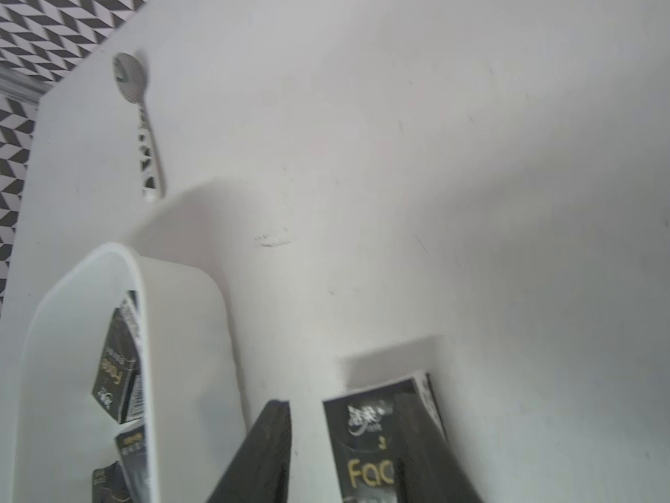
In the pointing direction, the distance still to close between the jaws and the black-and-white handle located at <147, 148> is 22 centimetres.
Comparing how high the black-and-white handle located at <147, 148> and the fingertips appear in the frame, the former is higher.
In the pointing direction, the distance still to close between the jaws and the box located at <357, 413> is 3 centimetres.
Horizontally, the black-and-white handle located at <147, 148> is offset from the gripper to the left.
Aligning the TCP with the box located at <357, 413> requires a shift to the right.
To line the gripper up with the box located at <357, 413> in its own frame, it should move 1 centimetre right and 4 centimetres down.
